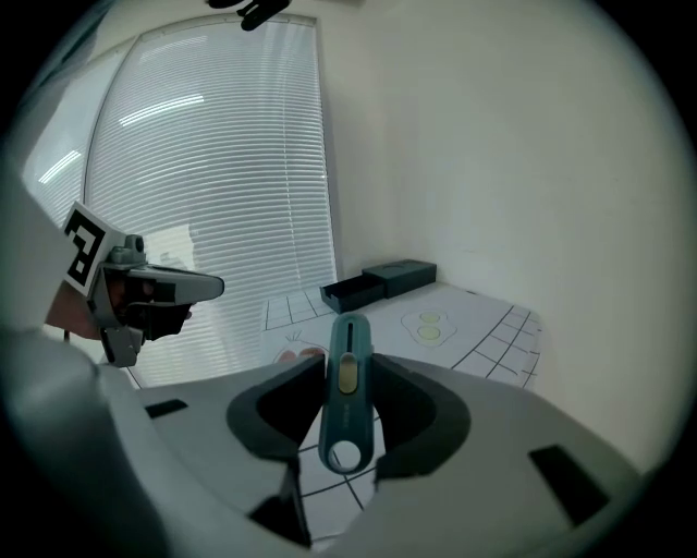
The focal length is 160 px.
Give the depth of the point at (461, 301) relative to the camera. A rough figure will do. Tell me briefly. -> 40 centimetres, roughly.
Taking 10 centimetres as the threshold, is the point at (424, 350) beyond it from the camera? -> Yes.
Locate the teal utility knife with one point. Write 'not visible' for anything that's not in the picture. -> (345, 392)
